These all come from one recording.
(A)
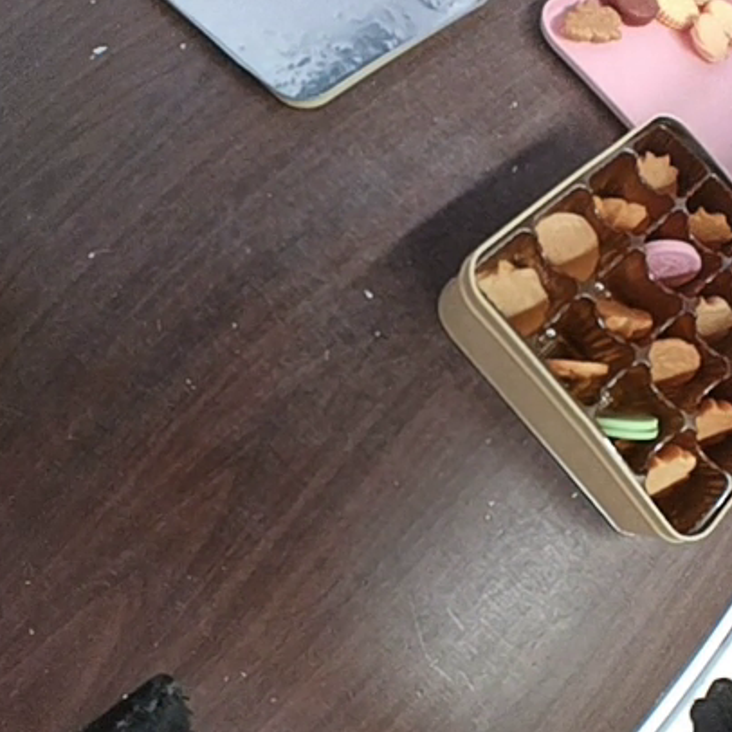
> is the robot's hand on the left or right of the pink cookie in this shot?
Left
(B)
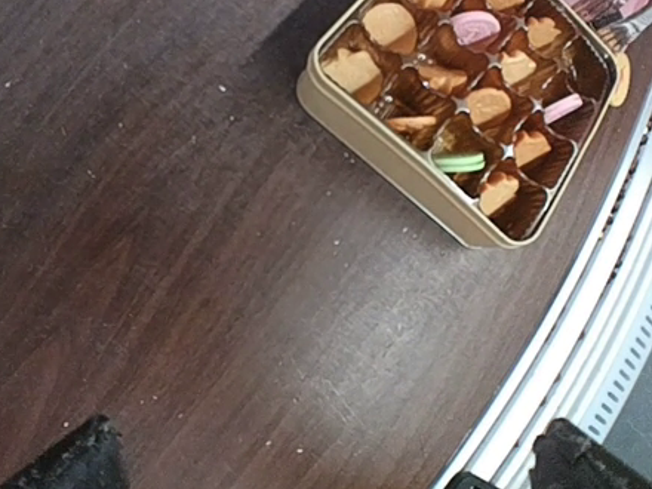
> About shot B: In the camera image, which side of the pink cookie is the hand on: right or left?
Left
